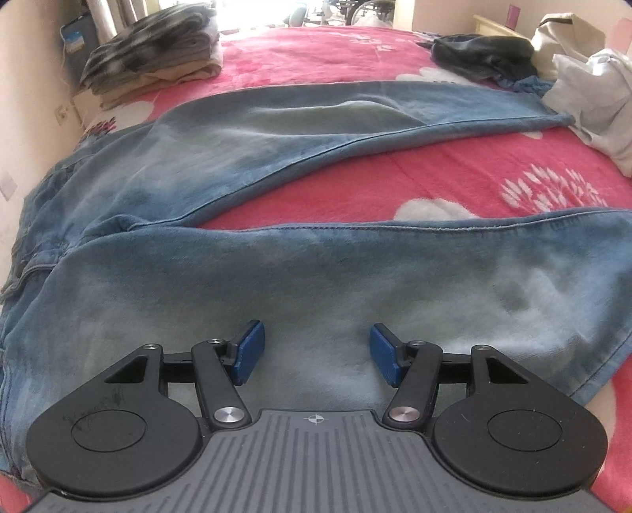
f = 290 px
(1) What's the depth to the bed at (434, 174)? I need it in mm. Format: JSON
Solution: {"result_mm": 250}
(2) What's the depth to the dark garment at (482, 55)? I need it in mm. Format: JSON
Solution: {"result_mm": 436}
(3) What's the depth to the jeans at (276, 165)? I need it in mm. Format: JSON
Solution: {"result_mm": 236}
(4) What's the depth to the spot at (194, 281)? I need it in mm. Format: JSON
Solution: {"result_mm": 157}
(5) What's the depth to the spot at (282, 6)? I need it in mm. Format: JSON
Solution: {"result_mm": 1733}
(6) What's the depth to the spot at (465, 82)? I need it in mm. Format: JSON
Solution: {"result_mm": 423}
